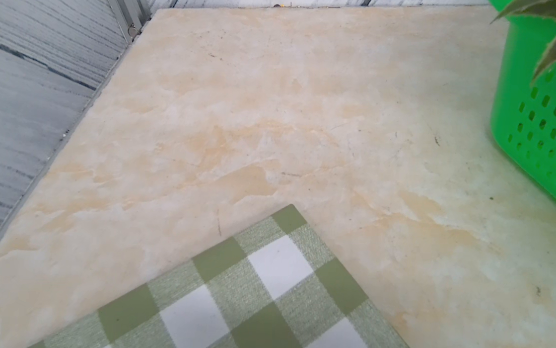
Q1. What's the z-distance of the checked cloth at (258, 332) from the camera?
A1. I'd say 14.8 cm.

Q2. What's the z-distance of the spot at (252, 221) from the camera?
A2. I'd say 20.0 cm.

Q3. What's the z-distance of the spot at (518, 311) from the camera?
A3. I'd say 15.9 cm.

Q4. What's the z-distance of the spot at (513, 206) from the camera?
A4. I'd say 19.5 cm.

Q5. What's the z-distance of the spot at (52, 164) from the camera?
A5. I'd say 24.4 cm.

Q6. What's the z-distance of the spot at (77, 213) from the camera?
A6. I'd say 21.3 cm.

